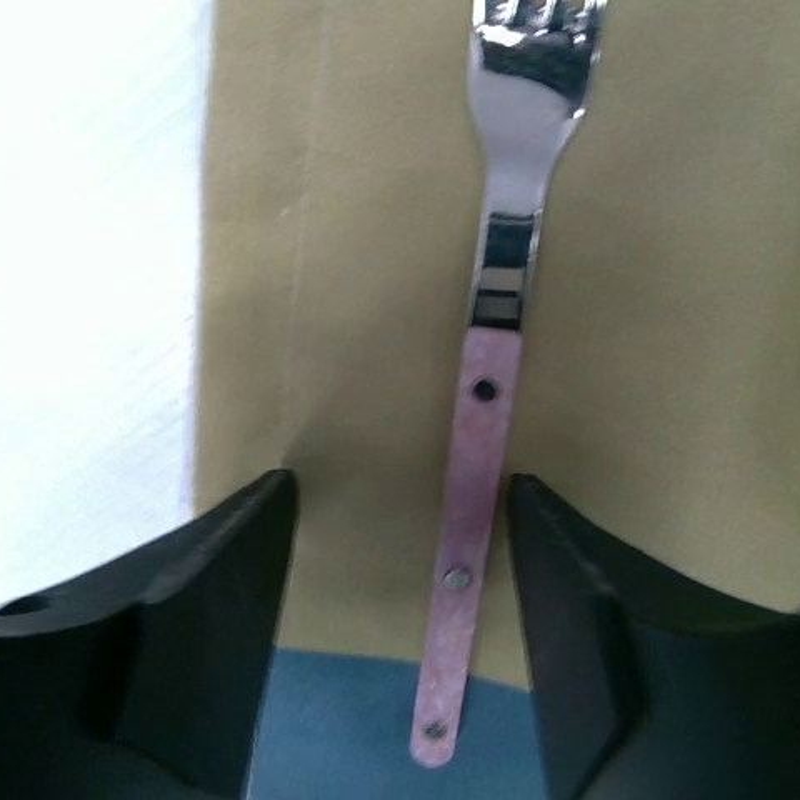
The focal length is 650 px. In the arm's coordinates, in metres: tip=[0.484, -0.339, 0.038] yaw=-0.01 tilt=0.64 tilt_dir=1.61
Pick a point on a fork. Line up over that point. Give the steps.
Fork: pixel (535, 50)
Spot straight below the gripper: (402, 485)
Gap right in the picture ≈ 0.025 m
Gap up in the picture ≈ 0.088 m
Picture right, in the arm's axes = (cos(yaw), sin(yaw)) = (cos(-0.01), sin(-0.01)) = (1.000, -0.010)
Picture up, in the arm's axes = (-sin(yaw), cos(yaw)) = (0.010, 1.000)
Move = gap right × picture right + gap up × picture up = 0.025 × (1.000, -0.010) + 0.088 × (0.010, 1.000) = (0.026, 0.088) m
New position = tip + move = (0.484, -0.339) + (0.026, 0.088) = (0.510, -0.251) m
Length of the move = √(0.026² + 0.088²) = 0.092 m
Lined up before moving (within 0.02 m)? 0.092 ≥ 0.02, so no
